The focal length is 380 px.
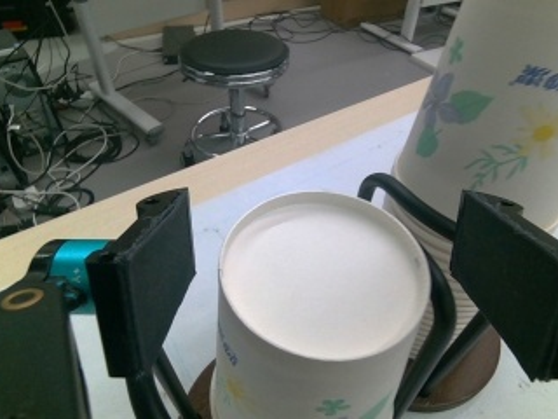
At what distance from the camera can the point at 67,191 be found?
1267 millimetres

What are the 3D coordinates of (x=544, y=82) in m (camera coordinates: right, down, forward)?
(0.078, -0.037, 0.108)

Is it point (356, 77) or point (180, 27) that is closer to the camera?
point (356, 77)

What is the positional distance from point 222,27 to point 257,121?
535 millimetres

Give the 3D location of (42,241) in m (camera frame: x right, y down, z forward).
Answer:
(-0.185, 0.025, 0.300)

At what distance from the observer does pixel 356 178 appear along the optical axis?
1.131ft

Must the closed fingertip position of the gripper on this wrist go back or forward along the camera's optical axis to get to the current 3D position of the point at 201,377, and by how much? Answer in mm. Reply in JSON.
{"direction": "forward", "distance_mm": 100}

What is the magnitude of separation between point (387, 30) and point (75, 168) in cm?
190.6

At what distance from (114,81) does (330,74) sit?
1.060m

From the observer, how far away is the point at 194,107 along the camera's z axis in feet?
5.455

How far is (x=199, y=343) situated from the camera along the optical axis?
0.236 metres

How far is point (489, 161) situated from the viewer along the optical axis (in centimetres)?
12.7

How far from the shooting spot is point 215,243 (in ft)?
0.954

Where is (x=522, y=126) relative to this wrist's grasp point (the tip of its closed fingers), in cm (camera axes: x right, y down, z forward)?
(6.4, -3.4, 0.4)

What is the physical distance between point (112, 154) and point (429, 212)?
146.3cm

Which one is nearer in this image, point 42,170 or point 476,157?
point 476,157

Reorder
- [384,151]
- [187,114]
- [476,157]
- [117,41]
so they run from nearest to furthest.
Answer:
[476,157], [384,151], [187,114], [117,41]

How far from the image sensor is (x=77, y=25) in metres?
2.178

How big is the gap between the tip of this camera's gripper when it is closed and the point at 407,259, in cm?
2.7

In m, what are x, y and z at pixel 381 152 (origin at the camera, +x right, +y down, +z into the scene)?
(0.102, -0.056, 0.374)

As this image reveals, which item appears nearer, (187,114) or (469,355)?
(469,355)

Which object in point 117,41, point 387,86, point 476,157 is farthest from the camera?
point 117,41

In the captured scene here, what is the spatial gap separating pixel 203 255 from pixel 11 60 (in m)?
1.336

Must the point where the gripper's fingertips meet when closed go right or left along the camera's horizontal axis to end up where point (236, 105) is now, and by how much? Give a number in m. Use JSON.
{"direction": "left", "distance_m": 0.158}

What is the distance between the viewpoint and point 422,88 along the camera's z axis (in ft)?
1.658

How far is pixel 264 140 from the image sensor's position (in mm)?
424
